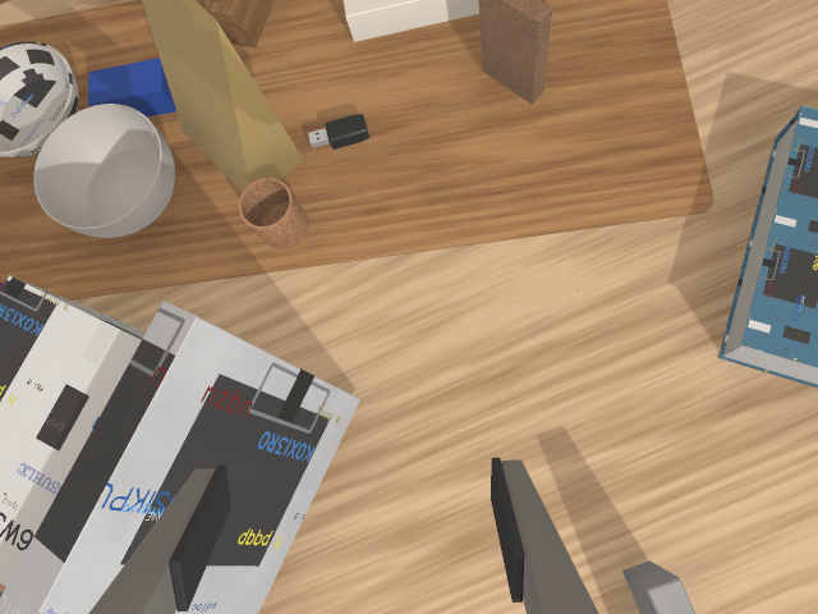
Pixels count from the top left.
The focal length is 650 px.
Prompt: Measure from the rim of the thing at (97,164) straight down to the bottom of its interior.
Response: approx. 3.4 cm

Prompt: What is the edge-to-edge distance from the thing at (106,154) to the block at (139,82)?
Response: approx. 1.5 cm

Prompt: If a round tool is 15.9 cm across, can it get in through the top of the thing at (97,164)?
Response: no

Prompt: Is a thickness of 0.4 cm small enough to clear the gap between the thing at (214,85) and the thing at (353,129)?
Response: yes

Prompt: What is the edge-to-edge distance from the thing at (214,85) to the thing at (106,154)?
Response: approx. 1.8 cm

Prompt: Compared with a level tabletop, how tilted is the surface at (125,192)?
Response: approx. 0 degrees

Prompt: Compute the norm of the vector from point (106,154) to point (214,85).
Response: approx. 12.9 cm

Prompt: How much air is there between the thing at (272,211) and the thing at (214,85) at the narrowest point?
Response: approx. 1.0 cm

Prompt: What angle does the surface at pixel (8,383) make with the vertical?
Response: approx. 90 degrees

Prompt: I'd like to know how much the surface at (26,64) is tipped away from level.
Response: approx. 58 degrees

